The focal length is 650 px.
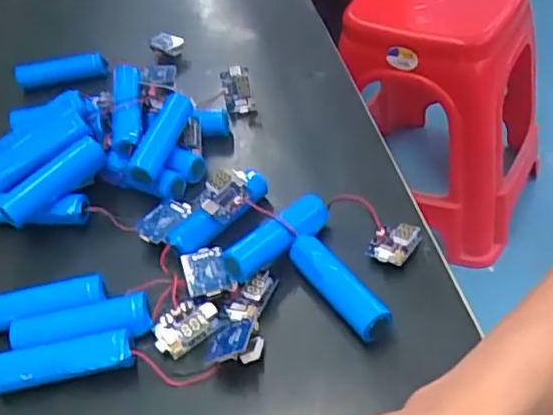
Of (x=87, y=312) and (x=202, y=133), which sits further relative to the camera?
(x=202, y=133)

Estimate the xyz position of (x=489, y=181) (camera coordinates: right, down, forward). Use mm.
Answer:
(392, -48, 1170)

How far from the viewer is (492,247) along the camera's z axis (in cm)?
121.7

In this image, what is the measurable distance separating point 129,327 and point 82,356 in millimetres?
25

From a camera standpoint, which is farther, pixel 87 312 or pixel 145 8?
pixel 145 8

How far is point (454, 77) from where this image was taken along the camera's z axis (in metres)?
1.03

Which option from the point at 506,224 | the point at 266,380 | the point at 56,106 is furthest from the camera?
the point at 506,224

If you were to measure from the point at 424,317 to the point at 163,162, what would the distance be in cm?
18.7

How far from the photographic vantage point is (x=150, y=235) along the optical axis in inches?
14.67

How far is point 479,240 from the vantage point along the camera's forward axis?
1.20 meters

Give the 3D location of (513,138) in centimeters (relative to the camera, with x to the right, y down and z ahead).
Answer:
(49.0, -14.3, 130.8)

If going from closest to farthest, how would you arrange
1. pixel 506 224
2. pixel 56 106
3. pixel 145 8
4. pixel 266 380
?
pixel 266 380 < pixel 56 106 < pixel 145 8 < pixel 506 224

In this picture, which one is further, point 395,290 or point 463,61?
point 463,61

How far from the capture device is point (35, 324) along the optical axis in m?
0.34

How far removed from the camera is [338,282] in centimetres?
32.4

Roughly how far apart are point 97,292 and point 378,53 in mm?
815

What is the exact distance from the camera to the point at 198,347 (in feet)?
1.08

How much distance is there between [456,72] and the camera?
3.359 feet

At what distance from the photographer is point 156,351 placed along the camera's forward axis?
32.6 cm

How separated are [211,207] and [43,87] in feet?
0.75

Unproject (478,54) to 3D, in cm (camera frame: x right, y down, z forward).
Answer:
(32.5, -24.6, 101.9)

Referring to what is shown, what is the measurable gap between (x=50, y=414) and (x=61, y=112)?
0.19 metres

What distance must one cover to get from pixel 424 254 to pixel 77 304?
18.2 cm
